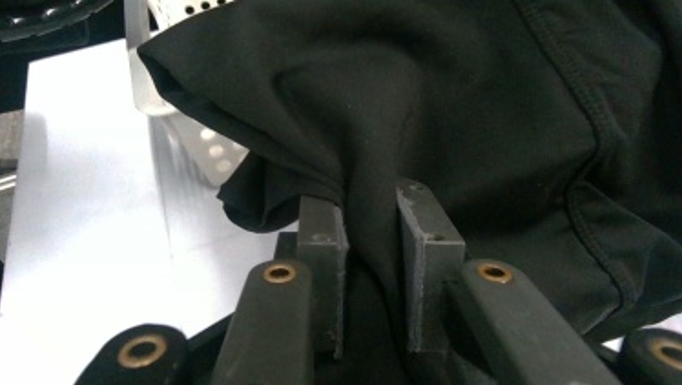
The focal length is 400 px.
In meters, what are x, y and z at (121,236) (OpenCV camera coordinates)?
(-0.144, 0.029, 0.254)

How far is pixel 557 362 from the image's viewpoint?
51mm

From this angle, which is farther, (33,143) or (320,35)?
(33,143)

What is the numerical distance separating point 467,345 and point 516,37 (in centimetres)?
9.3

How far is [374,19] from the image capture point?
0.348 feet

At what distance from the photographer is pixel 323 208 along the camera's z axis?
0.284 ft

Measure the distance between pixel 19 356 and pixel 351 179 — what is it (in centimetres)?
24.2

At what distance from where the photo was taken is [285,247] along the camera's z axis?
83 mm

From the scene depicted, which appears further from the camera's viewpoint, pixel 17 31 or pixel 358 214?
pixel 17 31

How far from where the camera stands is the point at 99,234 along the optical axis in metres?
0.256

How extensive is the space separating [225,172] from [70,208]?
121mm

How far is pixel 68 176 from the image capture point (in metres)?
0.285

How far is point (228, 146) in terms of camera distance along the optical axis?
231 millimetres

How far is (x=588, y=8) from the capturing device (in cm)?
12.1

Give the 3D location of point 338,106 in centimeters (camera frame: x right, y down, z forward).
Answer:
(-0.1, -2.0, 9.4)

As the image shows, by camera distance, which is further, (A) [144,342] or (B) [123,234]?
(B) [123,234]

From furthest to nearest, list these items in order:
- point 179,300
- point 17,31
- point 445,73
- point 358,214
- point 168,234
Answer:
point 168,234
point 179,300
point 17,31
point 445,73
point 358,214

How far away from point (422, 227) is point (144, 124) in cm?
29.4

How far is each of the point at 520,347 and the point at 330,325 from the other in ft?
0.107

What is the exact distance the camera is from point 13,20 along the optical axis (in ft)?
0.549

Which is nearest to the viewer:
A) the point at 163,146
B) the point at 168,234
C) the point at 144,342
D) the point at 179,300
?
the point at 144,342

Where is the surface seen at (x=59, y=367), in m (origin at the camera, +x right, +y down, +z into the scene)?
(-0.155, 0.096, 0.211)
